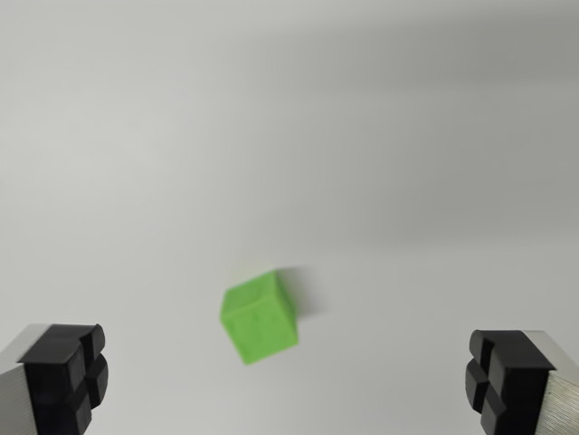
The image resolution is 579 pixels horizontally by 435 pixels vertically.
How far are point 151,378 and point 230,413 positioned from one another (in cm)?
9.1

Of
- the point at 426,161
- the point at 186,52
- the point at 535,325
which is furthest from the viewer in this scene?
the point at 535,325

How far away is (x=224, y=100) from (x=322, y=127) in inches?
3.47

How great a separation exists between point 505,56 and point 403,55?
0.285 feet

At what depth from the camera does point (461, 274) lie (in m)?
0.45

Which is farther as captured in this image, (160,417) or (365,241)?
(160,417)

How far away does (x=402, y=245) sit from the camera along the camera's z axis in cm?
44.2

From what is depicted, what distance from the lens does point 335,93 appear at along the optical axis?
39.8cm

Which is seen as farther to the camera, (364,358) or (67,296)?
(364,358)

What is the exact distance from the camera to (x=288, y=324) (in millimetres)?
406

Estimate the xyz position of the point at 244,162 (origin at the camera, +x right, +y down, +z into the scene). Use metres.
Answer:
(-0.047, -0.051, 0.412)

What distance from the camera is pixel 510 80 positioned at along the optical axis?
400 millimetres

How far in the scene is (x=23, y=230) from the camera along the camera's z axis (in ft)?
1.39

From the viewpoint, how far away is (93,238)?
42.7cm

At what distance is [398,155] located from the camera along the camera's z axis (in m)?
0.42

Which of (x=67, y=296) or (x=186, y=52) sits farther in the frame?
(x=67, y=296)

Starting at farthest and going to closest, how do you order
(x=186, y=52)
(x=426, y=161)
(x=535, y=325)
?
(x=535, y=325) → (x=426, y=161) → (x=186, y=52)

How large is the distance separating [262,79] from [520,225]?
0.910ft

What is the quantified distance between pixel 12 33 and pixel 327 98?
0.26 meters

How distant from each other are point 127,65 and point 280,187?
0.16 m

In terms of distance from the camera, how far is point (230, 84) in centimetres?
39.2

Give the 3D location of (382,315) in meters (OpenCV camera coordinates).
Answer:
(0.087, 0.098, 0.464)

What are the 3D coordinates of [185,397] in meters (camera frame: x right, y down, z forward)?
(-0.116, 0.187, 0.483)
